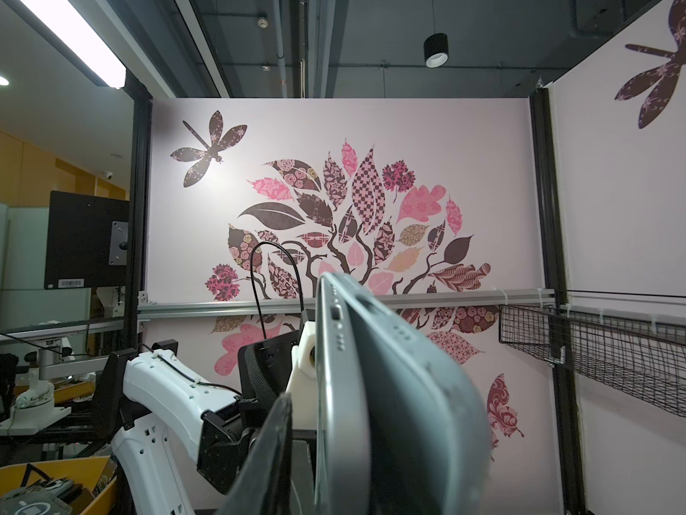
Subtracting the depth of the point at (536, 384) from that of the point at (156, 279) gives -0.111 meters.
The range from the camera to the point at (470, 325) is 0.766 meters.
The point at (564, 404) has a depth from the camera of 0.762 meters.
